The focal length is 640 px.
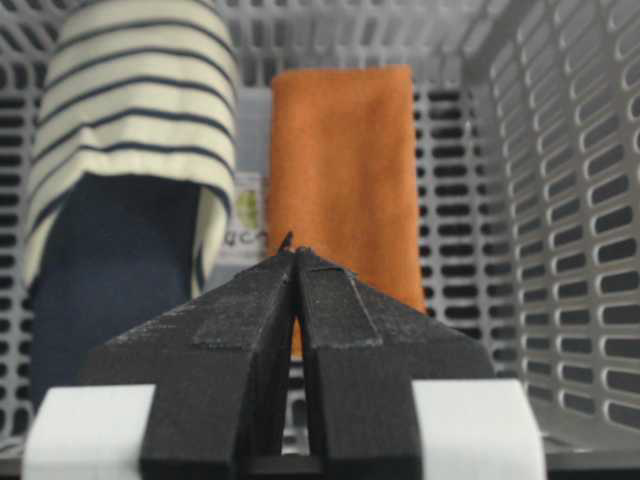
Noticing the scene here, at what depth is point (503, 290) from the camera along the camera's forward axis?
1.333 feet

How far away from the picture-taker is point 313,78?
1.092 ft

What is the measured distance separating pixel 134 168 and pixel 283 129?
0.272 feet

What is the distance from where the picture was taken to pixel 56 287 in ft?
1.06

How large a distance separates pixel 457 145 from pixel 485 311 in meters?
0.11

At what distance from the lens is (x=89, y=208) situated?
329 mm

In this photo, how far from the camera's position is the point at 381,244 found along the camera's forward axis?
318 mm

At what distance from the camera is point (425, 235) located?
1.389 ft

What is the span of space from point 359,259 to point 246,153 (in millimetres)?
94

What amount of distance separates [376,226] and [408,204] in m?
0.02

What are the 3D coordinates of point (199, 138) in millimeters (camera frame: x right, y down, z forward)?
(-53, -47, 308)

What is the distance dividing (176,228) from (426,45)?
0.673ft

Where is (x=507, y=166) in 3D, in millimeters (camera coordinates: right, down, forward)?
(127, -44, 405)

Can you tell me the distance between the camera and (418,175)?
431 millimetres

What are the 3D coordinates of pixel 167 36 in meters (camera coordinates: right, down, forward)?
(-0.071, -0.100, 0.319)

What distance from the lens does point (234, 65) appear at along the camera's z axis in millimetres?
355

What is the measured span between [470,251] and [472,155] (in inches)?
2.54

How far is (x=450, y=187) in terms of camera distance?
429 millimetres
